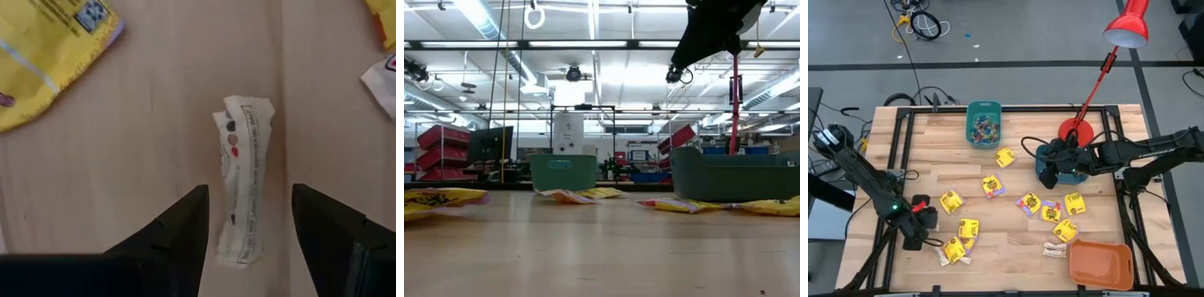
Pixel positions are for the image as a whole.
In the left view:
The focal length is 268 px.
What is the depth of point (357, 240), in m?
0.06
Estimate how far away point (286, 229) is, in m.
0.13
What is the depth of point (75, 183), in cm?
12.4
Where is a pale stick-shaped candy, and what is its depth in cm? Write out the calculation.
Pixel: (241, 178)
Endpoints: (230, 266), (245, 96)
Apparent size = √((245 - 230)² + (266 - 96)²) = 171 px
Actual size ≈ 7.5 cm
Depth = focal length × actual size / apparent size = 268 × 7.5 / 171 = 11.8 cm
